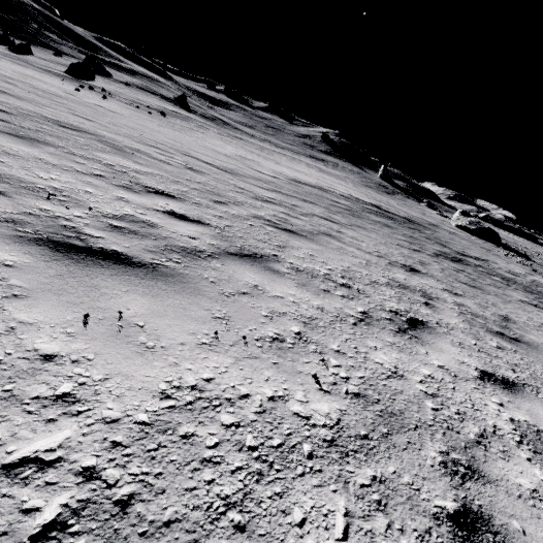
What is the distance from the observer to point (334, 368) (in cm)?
232

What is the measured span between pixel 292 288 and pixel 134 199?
243 centimetres

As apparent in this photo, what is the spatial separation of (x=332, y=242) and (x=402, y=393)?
4996mm

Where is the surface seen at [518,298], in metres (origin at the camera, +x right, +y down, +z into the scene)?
(8.02, 0.88, 10.19)

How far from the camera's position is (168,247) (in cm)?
330

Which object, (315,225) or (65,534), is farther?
(315,225)

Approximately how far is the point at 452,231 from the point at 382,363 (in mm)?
31304

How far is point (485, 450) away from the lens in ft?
6.65

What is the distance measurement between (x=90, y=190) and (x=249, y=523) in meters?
3.98

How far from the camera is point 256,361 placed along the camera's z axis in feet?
6.76

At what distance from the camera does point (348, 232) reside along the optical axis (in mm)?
9178

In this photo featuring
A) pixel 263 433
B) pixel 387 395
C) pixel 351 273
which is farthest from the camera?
pixel 351 273

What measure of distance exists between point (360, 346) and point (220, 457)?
5.80 feet

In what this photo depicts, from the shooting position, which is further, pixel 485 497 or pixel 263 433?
pixel 485 497

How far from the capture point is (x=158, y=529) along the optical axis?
41.3 inches

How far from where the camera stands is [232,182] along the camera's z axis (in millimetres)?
9586

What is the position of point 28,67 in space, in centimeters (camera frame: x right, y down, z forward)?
(-1426, -1205, 2034)

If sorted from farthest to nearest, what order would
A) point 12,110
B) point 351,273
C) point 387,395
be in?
point 12,110 → point 351,273 → point 387,395

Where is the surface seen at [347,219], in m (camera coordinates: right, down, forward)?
(2.82, -1.93, 11.96)

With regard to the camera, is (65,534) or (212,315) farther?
(212,315)

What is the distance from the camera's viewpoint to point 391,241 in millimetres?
11203

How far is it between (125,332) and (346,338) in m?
1.78

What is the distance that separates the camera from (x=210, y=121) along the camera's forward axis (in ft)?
141
